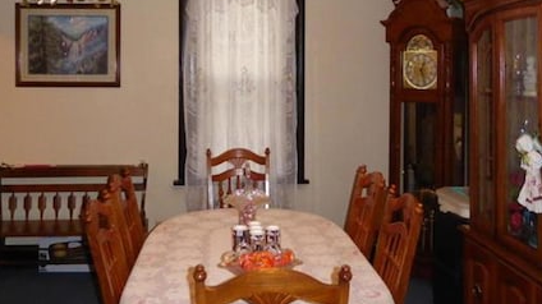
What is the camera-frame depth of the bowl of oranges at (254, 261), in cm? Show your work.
Edge pixels: (219, 265), (299, 260)
Physical size parallel to the image plane ≈ 29.7 cm
Size in pixels = √((299 − 219)² + (265 − 260)²) = 80 px
Focal length ≈ 590 px
Depth = focal length × physical size ÷ size in pixels = 590 × 29.7 ÷ 80 = 219.0 cm
